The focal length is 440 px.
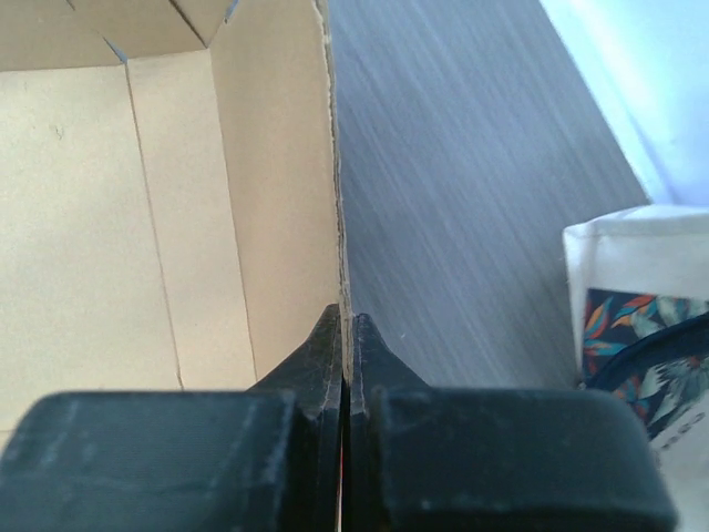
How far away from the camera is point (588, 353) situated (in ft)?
1.121

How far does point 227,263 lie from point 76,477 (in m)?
0.300

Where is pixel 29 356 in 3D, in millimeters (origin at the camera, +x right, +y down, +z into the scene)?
(-225, 62, 295)

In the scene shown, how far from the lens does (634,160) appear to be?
396mm

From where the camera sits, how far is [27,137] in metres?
0.280

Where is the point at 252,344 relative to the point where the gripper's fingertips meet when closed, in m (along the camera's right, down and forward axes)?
(-0.076, 0.042, 0.180)

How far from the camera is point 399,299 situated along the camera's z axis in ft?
1.184

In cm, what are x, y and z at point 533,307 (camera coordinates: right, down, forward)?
(15.2, 3.6, 37.2)

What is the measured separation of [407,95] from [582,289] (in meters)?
0.224

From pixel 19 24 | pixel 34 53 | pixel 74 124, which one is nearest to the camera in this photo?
pixel 19 24

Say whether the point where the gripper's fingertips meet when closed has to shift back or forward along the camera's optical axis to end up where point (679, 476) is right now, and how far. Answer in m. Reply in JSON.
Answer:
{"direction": "forward", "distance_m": 0.041}

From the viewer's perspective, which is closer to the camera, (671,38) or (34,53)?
(34,53)

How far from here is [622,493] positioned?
30 mm

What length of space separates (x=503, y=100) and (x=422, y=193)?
0.116 m

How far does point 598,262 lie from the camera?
0.343 m

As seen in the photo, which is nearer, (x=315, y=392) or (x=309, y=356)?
(x=315, y=392)

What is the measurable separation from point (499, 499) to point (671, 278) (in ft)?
1.031

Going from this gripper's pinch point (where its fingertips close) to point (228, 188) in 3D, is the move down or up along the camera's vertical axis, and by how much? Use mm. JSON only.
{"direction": "up", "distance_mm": 74}

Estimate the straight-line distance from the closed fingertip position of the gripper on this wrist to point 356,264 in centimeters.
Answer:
21.2

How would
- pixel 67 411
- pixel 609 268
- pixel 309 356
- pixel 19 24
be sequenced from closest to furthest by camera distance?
1. pixel 67 411
2. pixel 309 356
3. pixel 19 24
4. pixel 609 268

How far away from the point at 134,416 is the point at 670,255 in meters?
0.330

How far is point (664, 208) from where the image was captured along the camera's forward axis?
337 mm

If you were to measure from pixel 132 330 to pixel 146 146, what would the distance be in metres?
0.130

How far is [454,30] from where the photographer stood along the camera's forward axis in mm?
389

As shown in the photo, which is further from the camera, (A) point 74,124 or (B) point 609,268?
(B) point 609,268

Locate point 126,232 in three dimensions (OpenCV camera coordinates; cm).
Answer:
(-16.0, -2.3, 30.0)

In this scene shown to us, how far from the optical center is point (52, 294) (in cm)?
29.3
